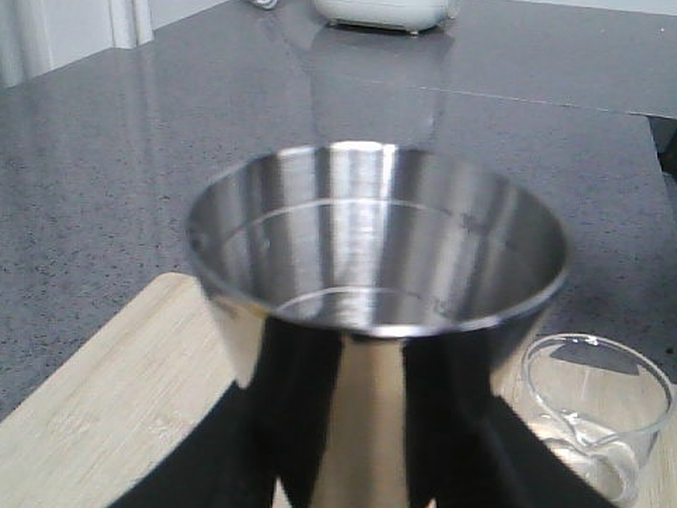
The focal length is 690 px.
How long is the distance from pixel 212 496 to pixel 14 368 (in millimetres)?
302

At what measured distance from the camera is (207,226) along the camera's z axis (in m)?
0.087

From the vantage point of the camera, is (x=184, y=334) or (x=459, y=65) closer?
(x=184, y=334)

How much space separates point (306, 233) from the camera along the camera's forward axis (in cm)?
10.3

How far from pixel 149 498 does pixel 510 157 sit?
0.560 metres

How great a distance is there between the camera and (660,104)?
0.742 meters

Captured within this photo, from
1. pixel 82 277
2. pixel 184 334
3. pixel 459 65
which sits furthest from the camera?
pixel 459 65

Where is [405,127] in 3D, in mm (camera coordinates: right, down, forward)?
(64, -122, 655)

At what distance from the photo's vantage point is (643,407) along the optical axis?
1.017ft

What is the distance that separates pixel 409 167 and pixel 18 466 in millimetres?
234

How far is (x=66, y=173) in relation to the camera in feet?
1.753

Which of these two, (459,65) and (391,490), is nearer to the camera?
(391,490)

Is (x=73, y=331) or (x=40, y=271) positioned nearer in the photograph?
(x=73, y=331)

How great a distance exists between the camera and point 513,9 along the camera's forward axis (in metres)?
1.160

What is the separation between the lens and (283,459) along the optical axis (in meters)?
0.088

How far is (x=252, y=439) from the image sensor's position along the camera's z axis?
97 millimetres

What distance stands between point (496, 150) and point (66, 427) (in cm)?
43.9

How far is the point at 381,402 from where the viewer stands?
0.232 ft

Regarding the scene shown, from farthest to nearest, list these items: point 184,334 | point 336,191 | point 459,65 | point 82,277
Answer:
point 459,65 → point 82,277 → point 184,334 → point 336,191

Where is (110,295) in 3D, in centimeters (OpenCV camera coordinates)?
(-12.9, 2.3, 40.0)

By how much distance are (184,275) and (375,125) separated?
324 millimetres

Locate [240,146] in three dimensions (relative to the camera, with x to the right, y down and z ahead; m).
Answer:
(-0.084, -0.093, 0.594)

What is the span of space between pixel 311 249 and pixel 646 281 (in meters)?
0.385
